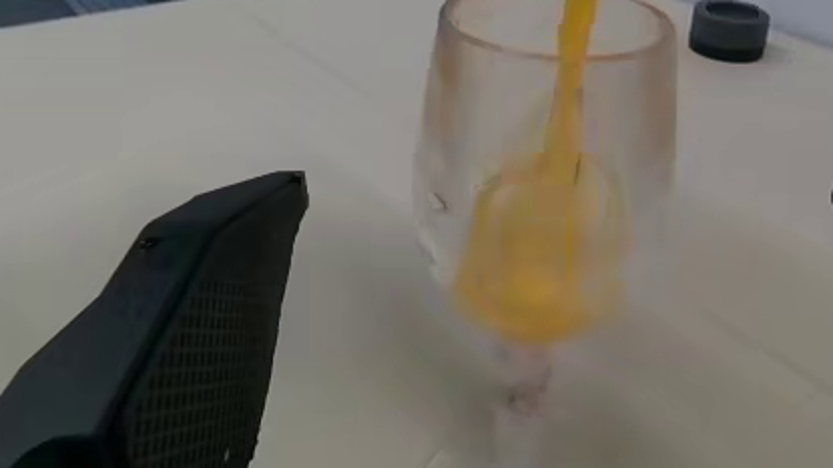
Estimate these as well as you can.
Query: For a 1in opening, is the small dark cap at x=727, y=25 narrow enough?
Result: Nope.
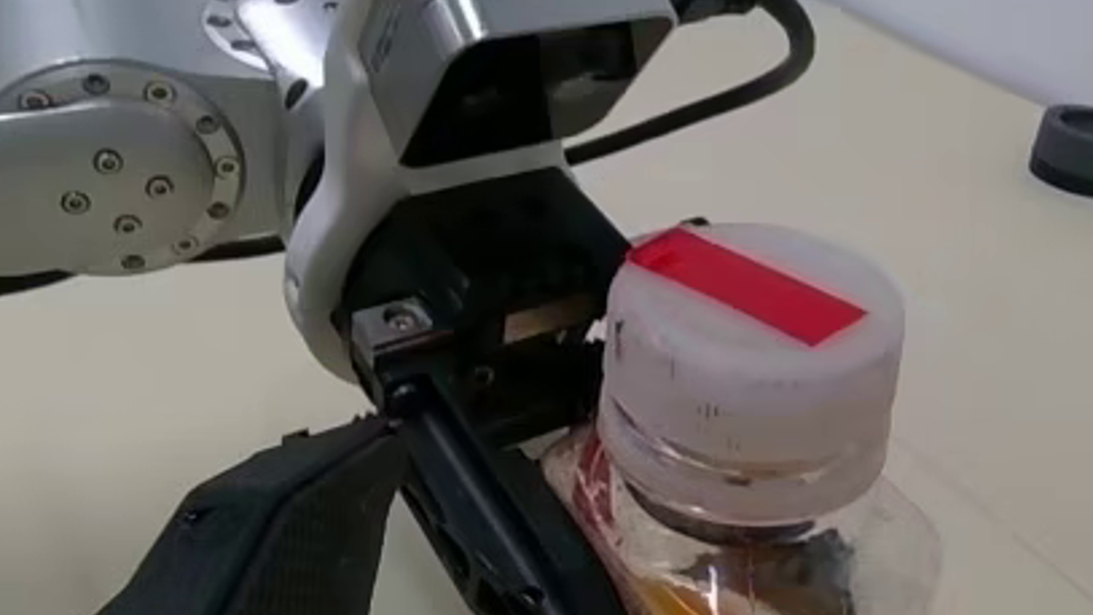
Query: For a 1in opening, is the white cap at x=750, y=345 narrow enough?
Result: Nope.
